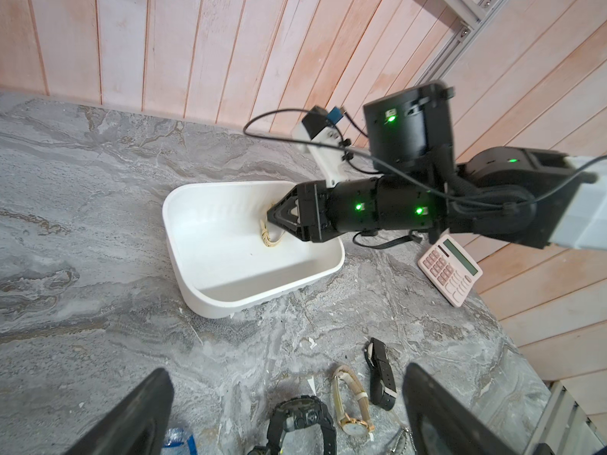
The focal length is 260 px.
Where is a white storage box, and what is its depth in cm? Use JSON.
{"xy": [231, 272], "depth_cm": 34.9}
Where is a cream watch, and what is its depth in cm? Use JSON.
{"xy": [356, 427], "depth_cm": 29.5}
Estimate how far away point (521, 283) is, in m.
0.601
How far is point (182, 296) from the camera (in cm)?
31.0
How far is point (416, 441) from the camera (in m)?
0.086
